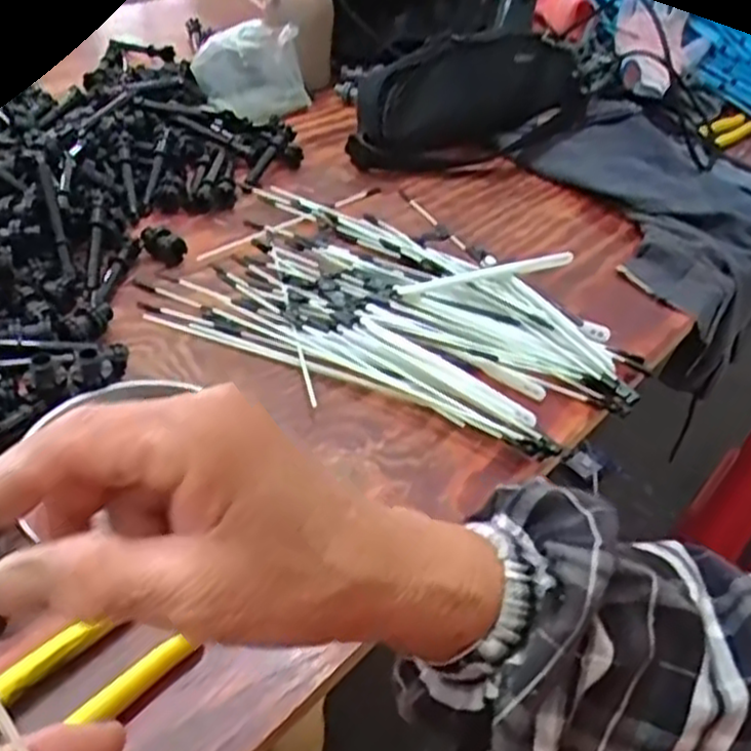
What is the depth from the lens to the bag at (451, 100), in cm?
81.4
